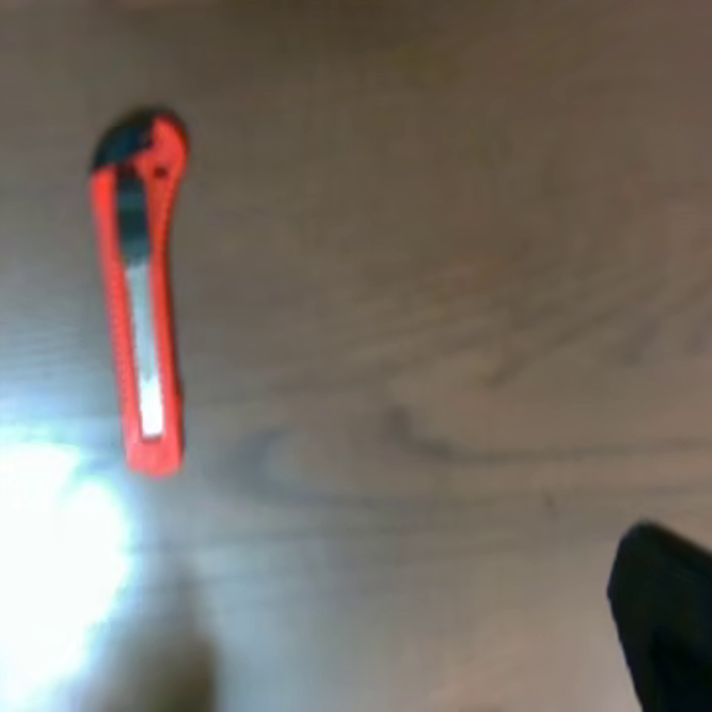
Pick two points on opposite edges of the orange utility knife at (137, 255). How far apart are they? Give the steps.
Real size ≈ 15.1 cm
Opposite edges: (133, 469), (140, 111)
Size in pixels = √((140 - 133)² + (469 - 111)²) = 358 px
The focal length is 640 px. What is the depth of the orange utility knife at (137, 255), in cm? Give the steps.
Depth = focal length × real size / size in pixels = 640 × 15.1 / 358 = 27.0 cm
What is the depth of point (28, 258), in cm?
26.3
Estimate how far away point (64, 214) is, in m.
0.26
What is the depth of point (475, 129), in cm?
28.1
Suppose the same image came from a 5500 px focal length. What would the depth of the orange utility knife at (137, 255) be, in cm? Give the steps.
Depth = focal length × real size / size in pixels = 5500 × 15.1 / 358 = 232.0 cm
